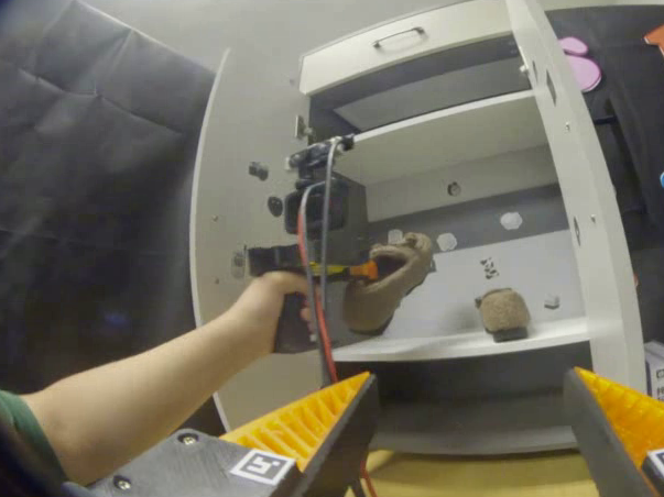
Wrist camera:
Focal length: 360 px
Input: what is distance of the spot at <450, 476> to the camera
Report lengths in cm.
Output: 55.3 cm.
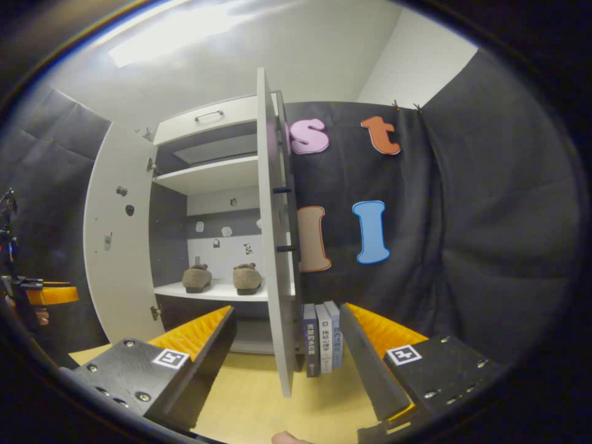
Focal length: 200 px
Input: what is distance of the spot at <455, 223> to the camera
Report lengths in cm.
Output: 73.6 cm.
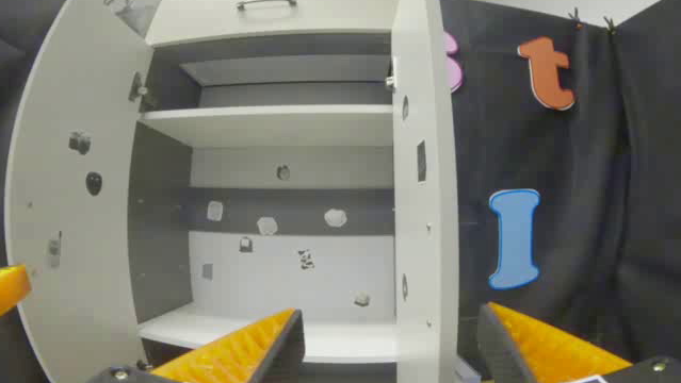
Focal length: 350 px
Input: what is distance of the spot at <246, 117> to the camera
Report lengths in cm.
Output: 59.0 cm.
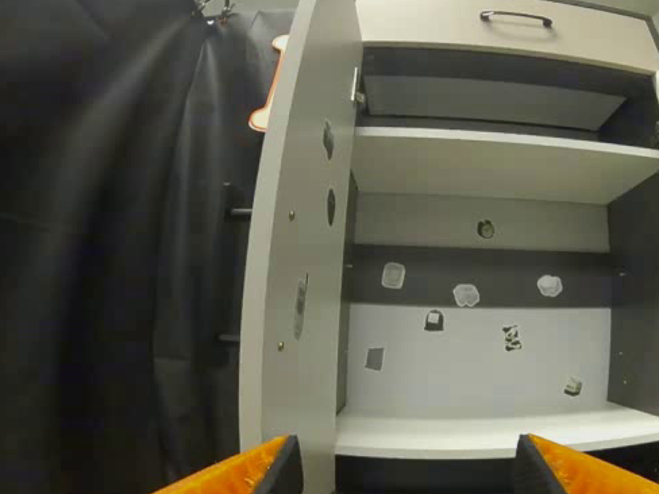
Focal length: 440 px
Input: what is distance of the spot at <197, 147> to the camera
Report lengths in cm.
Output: 92.7 cm.
